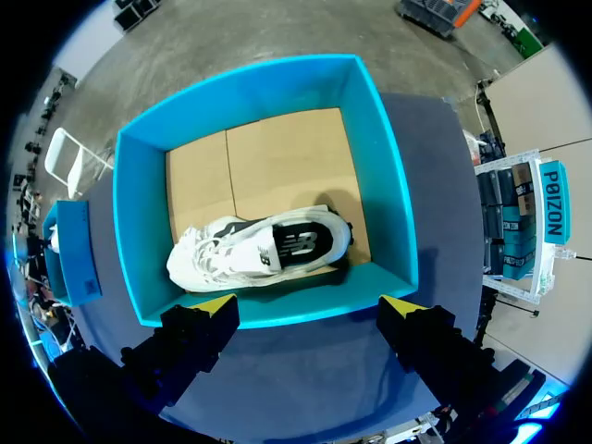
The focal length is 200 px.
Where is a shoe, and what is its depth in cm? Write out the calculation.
Location: (235, 253)
Edge pixels: (255, 220), (263, 285)
Size in the image = √((263 − 255)² + (285 − 220)²) = 65 px
Physical size ≈ 8.0 cm
Depth = focal length × physical size ÷ size in the image = 200 × 8.0 ÷ 65 = 24.6 cm
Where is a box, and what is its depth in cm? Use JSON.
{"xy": [265, 90], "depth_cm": 22.4}
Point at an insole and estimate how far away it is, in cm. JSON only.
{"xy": [301, 242], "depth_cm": 27.1}
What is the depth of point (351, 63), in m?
0.185
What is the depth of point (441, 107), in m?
0.321
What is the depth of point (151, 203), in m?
0.255
